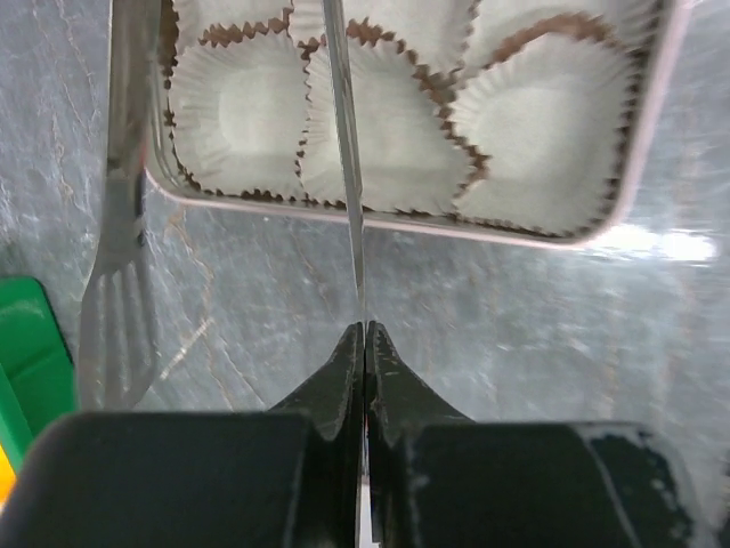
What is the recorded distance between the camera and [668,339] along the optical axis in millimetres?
211

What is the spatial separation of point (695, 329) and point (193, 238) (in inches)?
10.22

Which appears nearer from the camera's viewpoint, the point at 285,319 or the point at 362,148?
the point at 362,148

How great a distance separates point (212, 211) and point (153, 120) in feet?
0.209

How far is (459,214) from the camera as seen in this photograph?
18.0cm

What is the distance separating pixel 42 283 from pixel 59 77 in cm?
13.4

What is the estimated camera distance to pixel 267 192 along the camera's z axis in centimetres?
19.5

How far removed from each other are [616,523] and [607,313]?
0.682 ft

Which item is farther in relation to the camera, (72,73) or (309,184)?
(72,73)

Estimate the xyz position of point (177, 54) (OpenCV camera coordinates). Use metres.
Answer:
(-0.080, -0.091, 0.182)

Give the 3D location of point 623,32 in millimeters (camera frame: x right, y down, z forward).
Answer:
(85, -82, 149)

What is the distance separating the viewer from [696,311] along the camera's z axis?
0.203 m

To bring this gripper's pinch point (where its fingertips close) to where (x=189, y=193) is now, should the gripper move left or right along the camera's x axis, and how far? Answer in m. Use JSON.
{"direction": "left", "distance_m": 0.075}

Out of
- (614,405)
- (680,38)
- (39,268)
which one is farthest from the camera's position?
(39,268)

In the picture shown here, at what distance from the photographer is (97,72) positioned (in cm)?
22.9

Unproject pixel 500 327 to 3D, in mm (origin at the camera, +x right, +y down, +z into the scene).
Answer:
(66, 26, 228)

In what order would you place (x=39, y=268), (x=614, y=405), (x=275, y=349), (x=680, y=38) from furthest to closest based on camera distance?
(x=39, y=268) > (x=275, y=349) > (x=614, y=405) > (x=680, y=38)

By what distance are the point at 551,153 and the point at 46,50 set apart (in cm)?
25.7

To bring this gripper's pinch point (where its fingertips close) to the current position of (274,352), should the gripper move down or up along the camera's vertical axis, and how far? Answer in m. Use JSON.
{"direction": "down", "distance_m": 0.027}

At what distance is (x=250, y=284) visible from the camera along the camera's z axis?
254 millimetres

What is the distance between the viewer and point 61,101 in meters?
0.240

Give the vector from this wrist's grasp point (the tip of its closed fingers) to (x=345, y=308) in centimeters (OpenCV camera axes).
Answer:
(-1.3, -0.1, 9.6)

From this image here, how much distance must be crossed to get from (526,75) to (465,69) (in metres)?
0.023

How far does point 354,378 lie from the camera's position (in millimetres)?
95

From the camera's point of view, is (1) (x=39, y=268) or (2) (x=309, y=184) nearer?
(2) (x=309, y=184)

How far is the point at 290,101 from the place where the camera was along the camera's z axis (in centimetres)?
20.9

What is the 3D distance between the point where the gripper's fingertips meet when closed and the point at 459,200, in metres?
0.068
